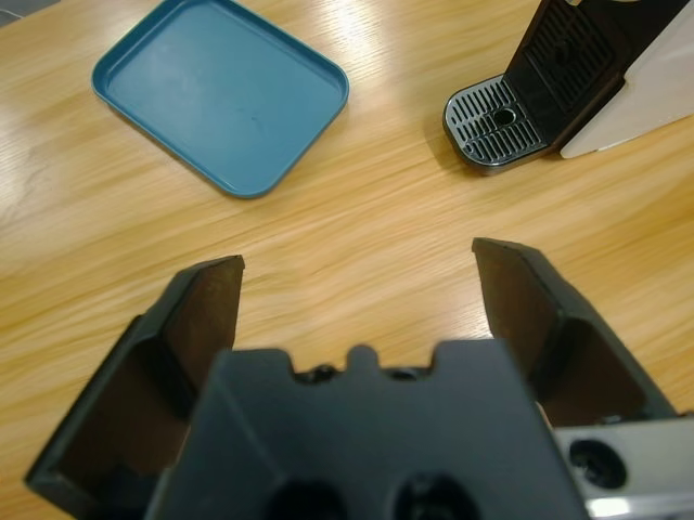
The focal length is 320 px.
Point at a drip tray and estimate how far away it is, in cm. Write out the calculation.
Position in the image: (490, 129)
Edge pixels: (466, 89), (512, 163)
Apparent span = √((512 − 466)² + (163 − 89)²) = 87 px
Physical span ≈ 8.1 cm
Distance = focal length × physical span ÷ apparent span = 320 × 8.1 ÷ 87 = 29.8 cm
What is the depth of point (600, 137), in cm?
27.9
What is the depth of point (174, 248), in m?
0.294
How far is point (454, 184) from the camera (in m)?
0.304
